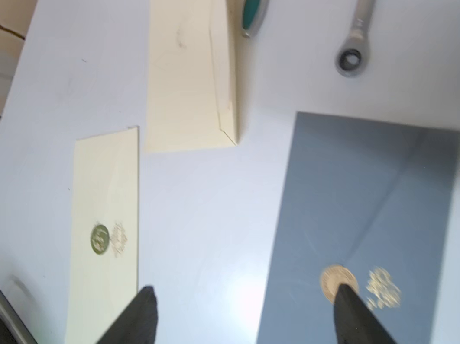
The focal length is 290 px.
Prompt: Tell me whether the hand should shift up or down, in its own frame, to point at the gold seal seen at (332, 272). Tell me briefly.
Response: It's down.

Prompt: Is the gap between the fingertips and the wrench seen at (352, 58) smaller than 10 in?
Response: yes

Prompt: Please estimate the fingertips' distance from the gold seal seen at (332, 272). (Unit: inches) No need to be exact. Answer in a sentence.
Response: From the end effector fingertips to the gold seal seen at (332, 272) it is 5 in.

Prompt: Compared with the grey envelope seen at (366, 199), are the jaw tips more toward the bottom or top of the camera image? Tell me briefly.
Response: The jaw tips are nearer the bottom of the camera image than the grey envelope seen at (366, 199).

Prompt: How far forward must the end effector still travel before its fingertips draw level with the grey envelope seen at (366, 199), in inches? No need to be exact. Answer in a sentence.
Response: Only counting the approach direction, the grey envelope seen at (366, 199) is forward of the fingertip plane by 4 in.

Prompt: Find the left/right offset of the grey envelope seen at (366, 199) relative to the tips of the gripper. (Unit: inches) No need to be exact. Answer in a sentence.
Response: For the fingers to line up with the grey envelope seen at (366, 199), the hand should shift 3 in to the right.

